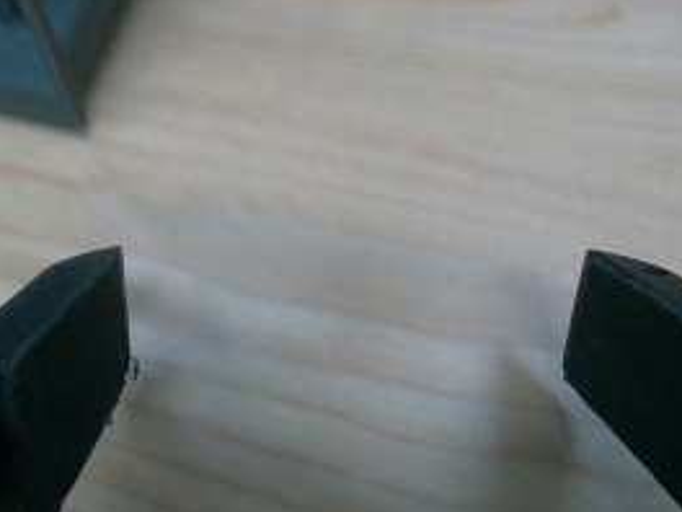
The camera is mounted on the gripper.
1. Quick one: the basket @ x=50, y=45 or the point at x=466, y=174, which is farther out from the camera?
the point at x=466, y=174
2. Give the depth of the point at x=541, y=376 relative to the camera.
approximately 4.3 inches
3. How much farther away does the point at x=569, y=345 sit than the point at x=114, y=277?
approximately 1.0 inches
4. Measure the basket @ x=50, y=45 to the point at x=569, y=345, straight line.
approximately 4.7 inches
5. Give the depth of the point at x=629, y=474 relative to the camera.
approximately 4.0 inches
6. What's the z-distance of the point at x=585, y=427 from the camera?
approximately 4.2 inches
